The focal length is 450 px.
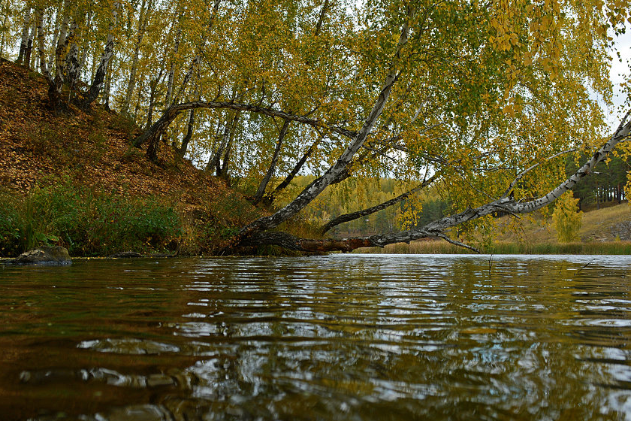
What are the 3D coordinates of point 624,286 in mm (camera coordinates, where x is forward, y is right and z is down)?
(6056, 3904, 961)

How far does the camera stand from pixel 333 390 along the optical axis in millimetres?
1585

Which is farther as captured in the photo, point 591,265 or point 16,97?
point 16,97

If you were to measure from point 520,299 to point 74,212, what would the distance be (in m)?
8.94

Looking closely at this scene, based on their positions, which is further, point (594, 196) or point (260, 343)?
point (594, 196)

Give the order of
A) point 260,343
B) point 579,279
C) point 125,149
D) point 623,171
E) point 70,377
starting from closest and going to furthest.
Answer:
1. point 70,377
2. point 260,343
3. point 579,279
4. point 125,149
5. point 623,171

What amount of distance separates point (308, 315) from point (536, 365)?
59.7 inches

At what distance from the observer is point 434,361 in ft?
6.62

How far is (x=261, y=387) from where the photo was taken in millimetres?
1582

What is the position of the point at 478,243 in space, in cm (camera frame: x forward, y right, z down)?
(1284, 445, 91)

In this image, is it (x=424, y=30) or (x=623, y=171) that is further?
(x=623, y=171)

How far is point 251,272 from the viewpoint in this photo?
23.0ft

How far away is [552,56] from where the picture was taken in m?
5.81

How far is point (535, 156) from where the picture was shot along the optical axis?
38.9 ft

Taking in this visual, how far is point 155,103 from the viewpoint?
21.6 meters

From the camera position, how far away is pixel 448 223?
11788 mm

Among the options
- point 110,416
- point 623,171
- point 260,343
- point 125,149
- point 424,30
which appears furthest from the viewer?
point 623,171

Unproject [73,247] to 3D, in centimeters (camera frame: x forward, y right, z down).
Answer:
(924, -519, 80)

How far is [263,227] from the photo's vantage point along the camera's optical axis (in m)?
13.3

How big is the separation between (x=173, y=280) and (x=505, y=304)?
3.58 metres

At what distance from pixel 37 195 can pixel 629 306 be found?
10.0 m

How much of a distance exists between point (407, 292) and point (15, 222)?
7.22m

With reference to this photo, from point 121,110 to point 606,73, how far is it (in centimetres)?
2107
